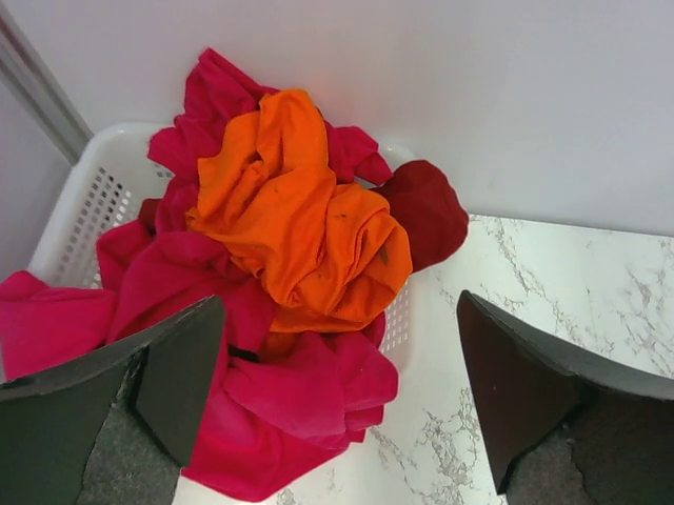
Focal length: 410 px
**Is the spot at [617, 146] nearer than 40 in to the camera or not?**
yes

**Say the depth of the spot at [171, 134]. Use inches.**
15.8 in

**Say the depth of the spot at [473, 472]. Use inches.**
15.6 in

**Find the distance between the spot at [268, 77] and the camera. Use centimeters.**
38.7 cm

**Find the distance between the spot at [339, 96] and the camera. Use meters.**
0.397 m

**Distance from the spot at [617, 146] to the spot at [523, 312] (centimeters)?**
19.9 cm

